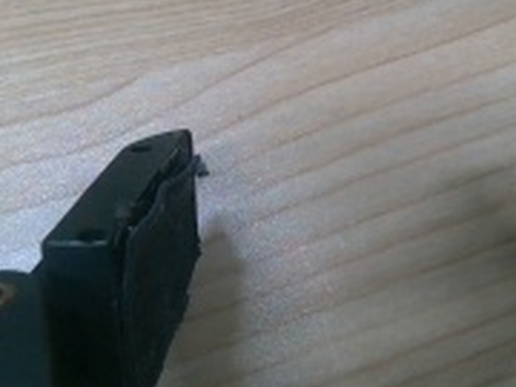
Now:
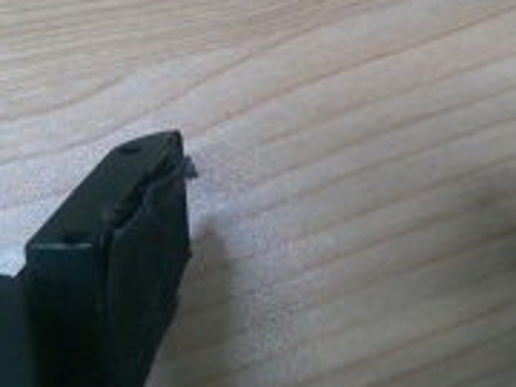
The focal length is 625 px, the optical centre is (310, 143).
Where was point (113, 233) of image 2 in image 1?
[128, 230]
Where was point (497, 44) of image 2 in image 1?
[507, 48]
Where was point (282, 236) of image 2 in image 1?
[294, 239]
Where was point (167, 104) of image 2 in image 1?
[178, 106]
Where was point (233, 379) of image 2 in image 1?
[246, 382]
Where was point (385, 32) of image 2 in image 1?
[396, 36]
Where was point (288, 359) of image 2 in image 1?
[300, 362]
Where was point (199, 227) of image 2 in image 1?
[209, 228]
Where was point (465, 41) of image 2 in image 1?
[476, 45]
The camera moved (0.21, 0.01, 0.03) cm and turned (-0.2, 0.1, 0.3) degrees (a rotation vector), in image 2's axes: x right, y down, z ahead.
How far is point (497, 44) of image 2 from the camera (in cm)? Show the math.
In image 1: (507, 48)
Lens distortion: small
Corrected for the turn = (507, 48) rotated by (0.2, -0.1, -0.3) degrees = (505, 45)
Parallax in x = 505 - 497 = 8 px, too small to triangulate
Depth ≈ 13.1 cm
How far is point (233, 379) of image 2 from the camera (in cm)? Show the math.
In image 1: (246, 382)
Lens distortion: small
Corrected for the turn = (246, 382) rotated by (0.2, -0.1, -0.3) degrees = (246, 380)
Parallax in x = 246 - 233 = 13 px
Pixels from centre = 246 - 310 = -64 px
Depth = (focal length * move right - pixels from centre * move ahead) / parallax = (625 * 0.21 - (-64) * 0.03) / 13 = (131.25 - (-1.92)) / 13 = 133.17 / 13 = 10.2 cm
